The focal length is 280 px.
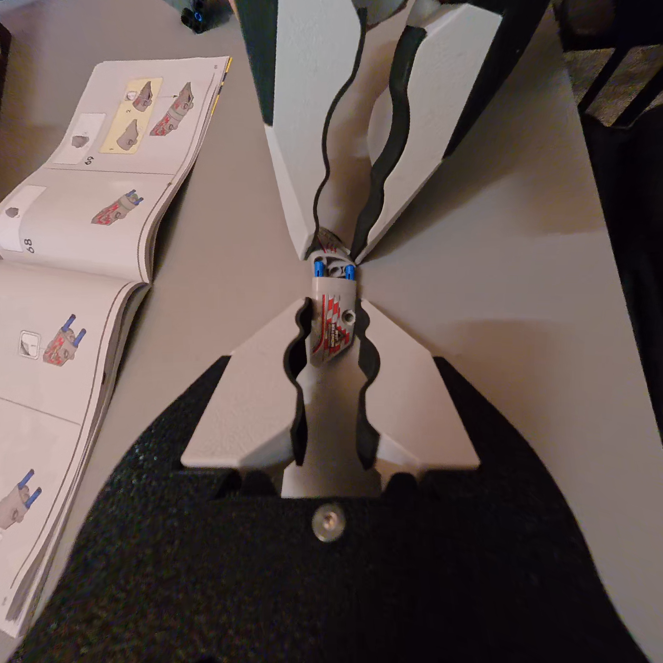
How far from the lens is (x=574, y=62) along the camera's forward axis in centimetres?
101.4

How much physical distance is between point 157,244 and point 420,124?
0.176 meters

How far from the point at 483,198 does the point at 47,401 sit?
0.940 feet

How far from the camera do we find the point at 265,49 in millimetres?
83

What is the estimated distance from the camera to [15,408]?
173mm

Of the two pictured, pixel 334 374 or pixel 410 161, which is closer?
pixel 410 161

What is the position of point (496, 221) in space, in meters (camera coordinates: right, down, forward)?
(0.093, -0.062, 0.156)

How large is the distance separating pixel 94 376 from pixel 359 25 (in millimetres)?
206

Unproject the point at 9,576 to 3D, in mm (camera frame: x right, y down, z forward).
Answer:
(-173, 132, 149)

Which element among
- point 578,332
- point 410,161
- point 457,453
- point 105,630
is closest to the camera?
point 105,630

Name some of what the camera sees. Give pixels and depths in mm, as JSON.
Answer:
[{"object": "grey table", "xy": [502, 287], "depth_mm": 148}, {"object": "open instruction booklet", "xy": [89, 215], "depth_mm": 186}, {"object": "red checkered sticker", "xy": [332, 323], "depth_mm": 141}]

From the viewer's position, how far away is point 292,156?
10.5cm

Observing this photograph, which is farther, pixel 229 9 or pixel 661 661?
pixel 229 9

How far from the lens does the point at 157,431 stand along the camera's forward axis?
70 mm

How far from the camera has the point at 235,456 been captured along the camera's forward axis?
0.064 metres

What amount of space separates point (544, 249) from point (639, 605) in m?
0.157

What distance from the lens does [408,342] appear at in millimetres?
102

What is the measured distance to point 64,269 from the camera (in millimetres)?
194
